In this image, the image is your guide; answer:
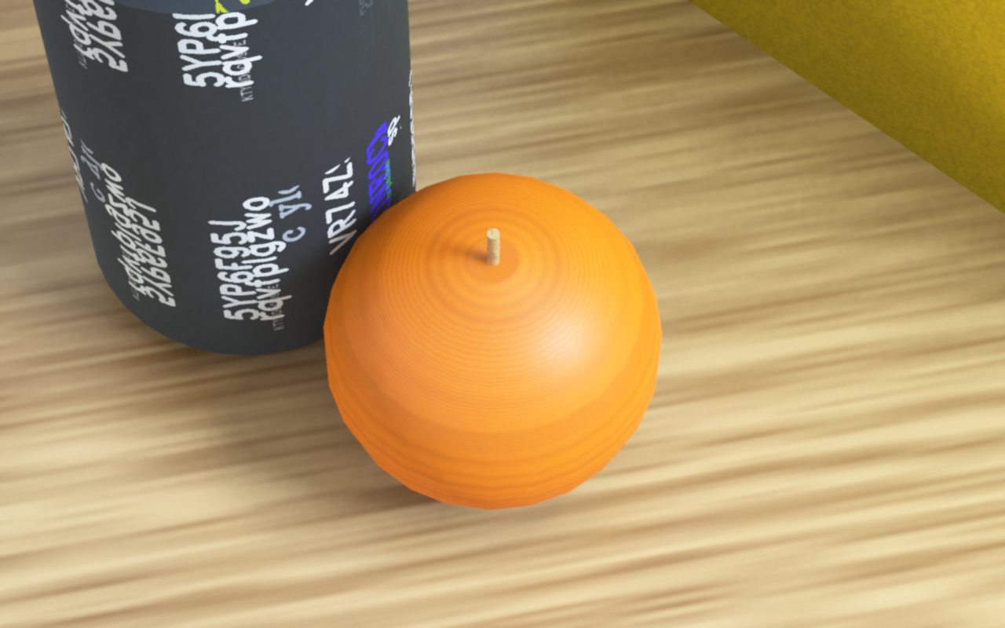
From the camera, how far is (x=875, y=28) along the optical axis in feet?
1.93

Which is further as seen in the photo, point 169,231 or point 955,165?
point 955,165

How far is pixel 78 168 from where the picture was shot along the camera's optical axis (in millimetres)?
547

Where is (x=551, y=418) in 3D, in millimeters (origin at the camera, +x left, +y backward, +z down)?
(-10, -521, 21)

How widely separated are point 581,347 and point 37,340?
5.40 inches

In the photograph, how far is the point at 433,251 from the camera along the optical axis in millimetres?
524

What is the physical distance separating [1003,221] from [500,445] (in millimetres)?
150

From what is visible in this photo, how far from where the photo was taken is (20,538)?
0.56 m

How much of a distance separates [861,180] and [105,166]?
0.18 meters

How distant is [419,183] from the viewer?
1.996ft

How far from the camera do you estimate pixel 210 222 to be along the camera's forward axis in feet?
1.74

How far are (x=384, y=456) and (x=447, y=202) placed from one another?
5.4cm

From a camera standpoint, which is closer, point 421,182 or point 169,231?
point 169,231

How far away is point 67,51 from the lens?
49.9 centimetres

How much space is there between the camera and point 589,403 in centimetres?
52.3

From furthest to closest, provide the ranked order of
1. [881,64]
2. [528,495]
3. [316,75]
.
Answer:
[881,64], [528,495], [316,75]

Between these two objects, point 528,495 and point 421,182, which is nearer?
point 528,495

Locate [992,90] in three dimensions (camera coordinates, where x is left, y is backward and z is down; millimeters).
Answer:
(-108, -575, -49)

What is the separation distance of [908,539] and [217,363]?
15.7 cm

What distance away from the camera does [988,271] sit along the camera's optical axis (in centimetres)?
59.7

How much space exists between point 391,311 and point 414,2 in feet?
0.44

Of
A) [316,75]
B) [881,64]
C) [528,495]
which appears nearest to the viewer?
[316,75]

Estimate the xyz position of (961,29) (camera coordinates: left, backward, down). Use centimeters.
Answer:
(-9.9, -56.7, -6.2)
